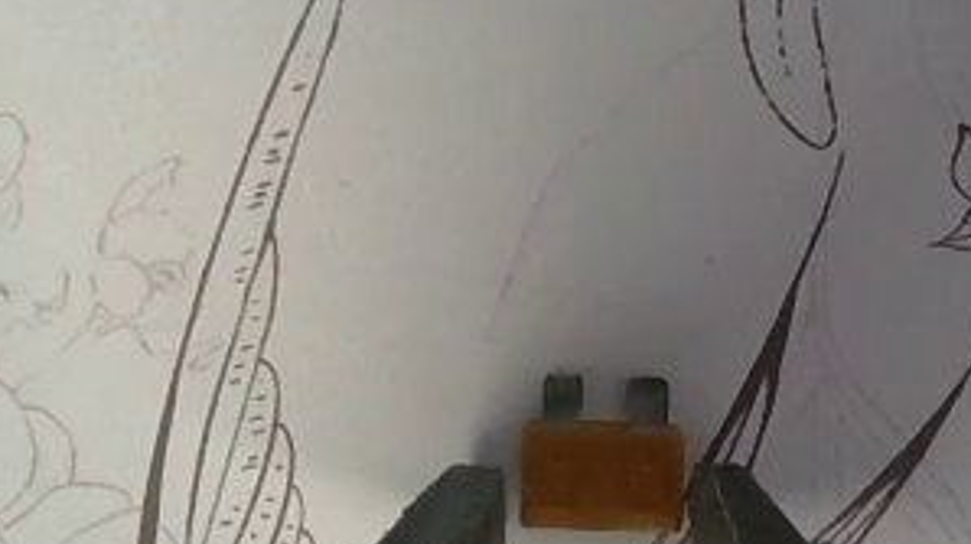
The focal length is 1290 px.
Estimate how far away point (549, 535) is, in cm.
15.5
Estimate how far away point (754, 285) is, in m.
0.141
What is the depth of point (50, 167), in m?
0.136
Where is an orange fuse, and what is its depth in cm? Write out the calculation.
Position in the image: (610, 477)
Edges: (522, 452), (685, 452)
Apparent size = 685 − 522 = 163 px
Real size ≈ 1.9 cm
Depth = focal length × real size ÷ apparent size = 1290 × 1.9 ÷ 163 = 15.0 cm
